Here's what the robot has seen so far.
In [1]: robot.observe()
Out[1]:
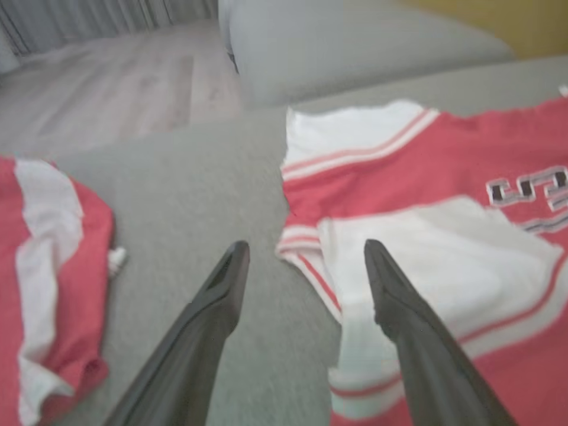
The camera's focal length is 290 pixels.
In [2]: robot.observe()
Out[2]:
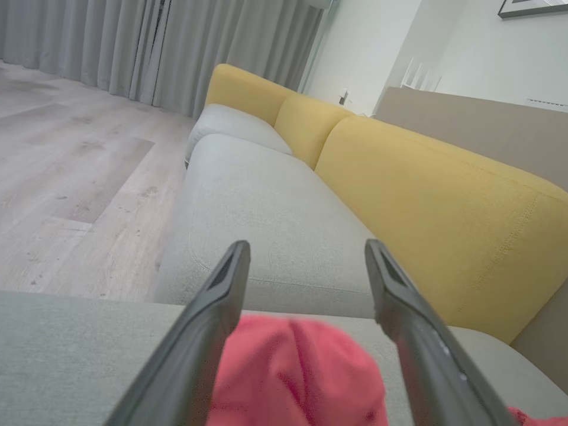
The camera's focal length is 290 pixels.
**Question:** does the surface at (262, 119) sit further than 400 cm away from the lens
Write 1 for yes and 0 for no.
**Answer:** 0

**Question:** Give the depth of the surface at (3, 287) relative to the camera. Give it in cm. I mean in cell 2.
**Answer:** 69.9

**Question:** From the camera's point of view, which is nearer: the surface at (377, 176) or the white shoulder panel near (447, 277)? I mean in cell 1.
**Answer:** white shoulder panel near (447, 277)

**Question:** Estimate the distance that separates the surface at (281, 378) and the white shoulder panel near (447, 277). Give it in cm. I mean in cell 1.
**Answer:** 9.7

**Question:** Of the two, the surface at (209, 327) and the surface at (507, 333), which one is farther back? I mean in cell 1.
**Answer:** surface at (507, 333)

